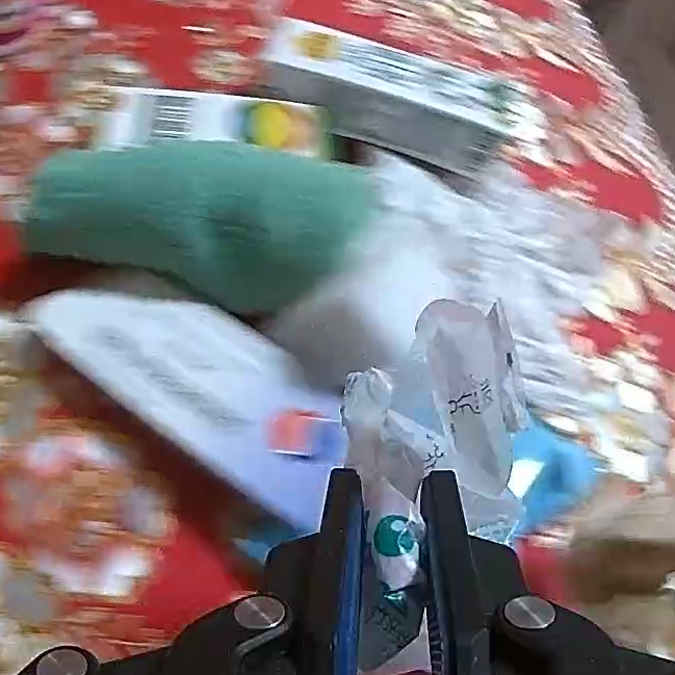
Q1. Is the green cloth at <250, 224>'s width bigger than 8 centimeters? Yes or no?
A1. No.

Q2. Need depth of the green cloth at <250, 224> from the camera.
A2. It's roughly 20.6 centimeters from the lens.

